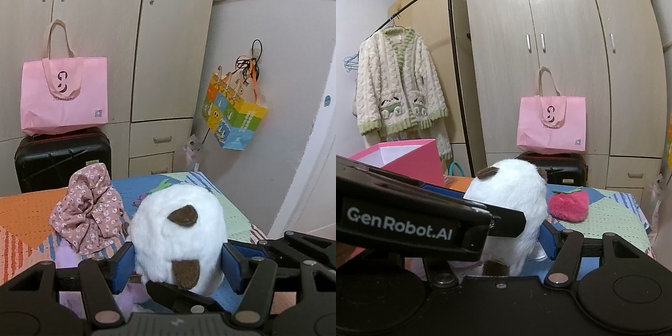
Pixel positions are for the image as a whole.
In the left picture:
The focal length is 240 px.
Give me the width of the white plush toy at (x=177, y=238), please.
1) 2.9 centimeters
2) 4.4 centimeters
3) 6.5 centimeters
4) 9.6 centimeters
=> 3)
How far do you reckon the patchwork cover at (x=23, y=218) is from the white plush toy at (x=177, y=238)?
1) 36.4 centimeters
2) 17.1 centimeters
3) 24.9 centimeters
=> 3)
